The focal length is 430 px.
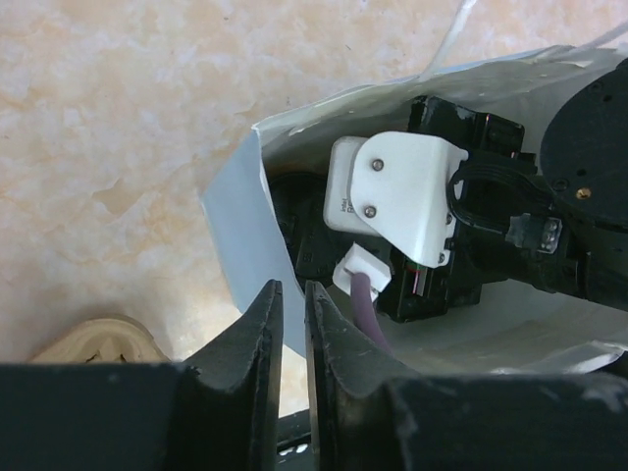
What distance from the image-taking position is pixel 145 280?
382 mm

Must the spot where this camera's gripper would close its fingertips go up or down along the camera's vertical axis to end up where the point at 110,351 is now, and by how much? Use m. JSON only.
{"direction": "down", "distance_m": 0.076}

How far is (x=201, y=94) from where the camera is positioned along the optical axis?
1.308ft

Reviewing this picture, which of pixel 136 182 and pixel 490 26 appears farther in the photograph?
pixel 490 26

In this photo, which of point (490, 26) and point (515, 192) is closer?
point (515, 192)

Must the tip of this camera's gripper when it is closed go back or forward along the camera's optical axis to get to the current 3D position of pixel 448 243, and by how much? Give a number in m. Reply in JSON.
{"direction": "forward", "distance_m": 0.062}

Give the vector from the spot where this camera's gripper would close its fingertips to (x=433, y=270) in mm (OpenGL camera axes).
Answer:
(69, 1, -74)

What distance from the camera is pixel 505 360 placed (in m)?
0.212

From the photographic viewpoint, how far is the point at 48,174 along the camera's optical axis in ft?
1.166

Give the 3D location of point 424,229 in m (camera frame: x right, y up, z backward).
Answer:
(0.046, 0.003, -0.181)

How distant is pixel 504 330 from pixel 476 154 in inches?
4.03

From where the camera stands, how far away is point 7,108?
345 mm

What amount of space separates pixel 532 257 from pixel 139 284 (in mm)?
319

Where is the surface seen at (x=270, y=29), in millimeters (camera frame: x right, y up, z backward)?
(-44, 206, -421)

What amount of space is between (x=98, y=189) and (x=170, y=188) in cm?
6.2

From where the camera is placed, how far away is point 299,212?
286mm

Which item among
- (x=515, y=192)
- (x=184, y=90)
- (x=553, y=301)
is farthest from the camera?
(x=184, y=90)

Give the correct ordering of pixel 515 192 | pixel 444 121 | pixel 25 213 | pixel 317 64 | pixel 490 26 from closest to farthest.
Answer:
pixel 515 192 < pixel 444 121 < pixel 25 213 < pixel 317 64 < pixel 490 26

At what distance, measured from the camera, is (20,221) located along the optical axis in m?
0.348

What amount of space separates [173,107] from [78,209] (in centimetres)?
12.6

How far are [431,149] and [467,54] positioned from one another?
38.9cm

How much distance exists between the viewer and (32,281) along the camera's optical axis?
0.351m

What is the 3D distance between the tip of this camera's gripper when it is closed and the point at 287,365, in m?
0.301

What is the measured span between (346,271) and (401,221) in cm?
3.3

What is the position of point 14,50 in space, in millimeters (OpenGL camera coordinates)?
(-256, 158, -346)

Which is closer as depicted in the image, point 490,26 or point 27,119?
point 27,119

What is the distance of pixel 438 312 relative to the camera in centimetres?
24.2
